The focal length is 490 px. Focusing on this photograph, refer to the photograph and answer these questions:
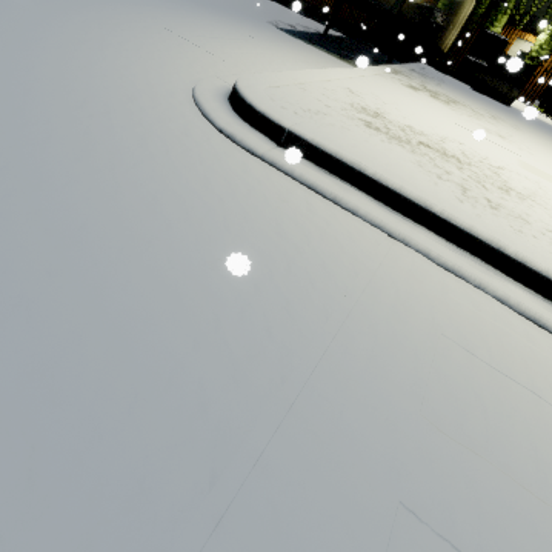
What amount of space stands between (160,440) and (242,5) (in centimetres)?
1452

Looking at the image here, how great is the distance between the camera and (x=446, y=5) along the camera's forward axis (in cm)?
1642

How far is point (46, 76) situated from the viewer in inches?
150

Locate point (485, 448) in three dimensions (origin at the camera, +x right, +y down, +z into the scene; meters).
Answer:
(0.97, 0.79, 2.61)

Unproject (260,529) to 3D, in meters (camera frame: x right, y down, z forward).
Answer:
(-0.06, 0.81, 1.73)

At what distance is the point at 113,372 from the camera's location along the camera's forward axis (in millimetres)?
1912

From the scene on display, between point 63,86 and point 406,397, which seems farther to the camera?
point 63,86

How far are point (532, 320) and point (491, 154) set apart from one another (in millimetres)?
4530

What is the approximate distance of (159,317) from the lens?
2.25 m

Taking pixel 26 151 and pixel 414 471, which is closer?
pixel 414 471

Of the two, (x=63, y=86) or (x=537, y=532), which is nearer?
(x=537, y=532)

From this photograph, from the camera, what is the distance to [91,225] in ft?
8.33

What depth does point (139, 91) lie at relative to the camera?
14.5ft

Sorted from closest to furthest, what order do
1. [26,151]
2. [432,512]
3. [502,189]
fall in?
[432,512] → [26,151] → [502,189]

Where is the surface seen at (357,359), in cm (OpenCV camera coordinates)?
(40, 41, 270)

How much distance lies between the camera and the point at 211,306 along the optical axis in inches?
97.6

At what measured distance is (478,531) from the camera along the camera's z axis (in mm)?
2198

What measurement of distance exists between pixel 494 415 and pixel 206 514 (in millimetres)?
1785

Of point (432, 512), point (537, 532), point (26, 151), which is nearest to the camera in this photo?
point (432, 512)

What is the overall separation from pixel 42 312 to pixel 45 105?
217cm

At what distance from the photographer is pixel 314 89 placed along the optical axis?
21.0 ft

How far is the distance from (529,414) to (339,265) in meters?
1.31

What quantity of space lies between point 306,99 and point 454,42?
75.0 feet
